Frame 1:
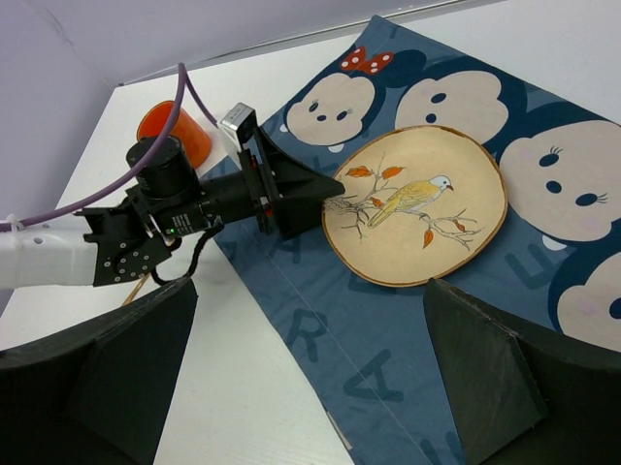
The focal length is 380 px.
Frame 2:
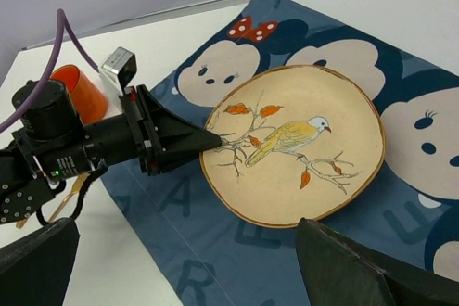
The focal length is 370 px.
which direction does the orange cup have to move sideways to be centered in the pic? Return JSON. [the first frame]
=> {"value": "right"}
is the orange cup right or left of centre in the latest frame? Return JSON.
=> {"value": "left"}
